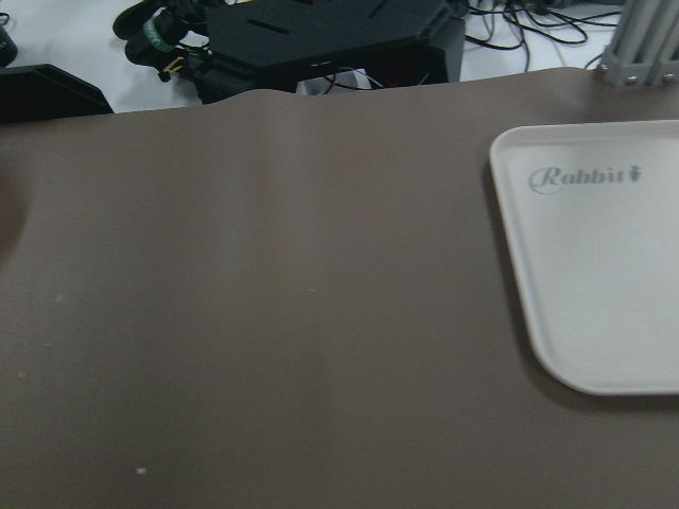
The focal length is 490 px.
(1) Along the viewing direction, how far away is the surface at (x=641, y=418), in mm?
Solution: The distance from the camera to the surface at (x=641, y=418) is 293mm.
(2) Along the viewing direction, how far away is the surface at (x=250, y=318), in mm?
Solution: The distance from the camera to the surface at (x=250, y=318) is 344mm.
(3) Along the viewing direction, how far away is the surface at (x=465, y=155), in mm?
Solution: The distance from the camera to the surface at (x=465, y=155) is 414mm.
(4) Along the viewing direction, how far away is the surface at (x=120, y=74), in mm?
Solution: The distance from the camera to the surface at (x=120, y=74) is 640mm.
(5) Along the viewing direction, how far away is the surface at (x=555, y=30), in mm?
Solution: The distance from the camera to the surface at (x=555, y=30) is 638mm.
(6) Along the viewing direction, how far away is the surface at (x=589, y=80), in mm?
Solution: The distance from the camera to the surface at (x=589, y=80) is 455mm.
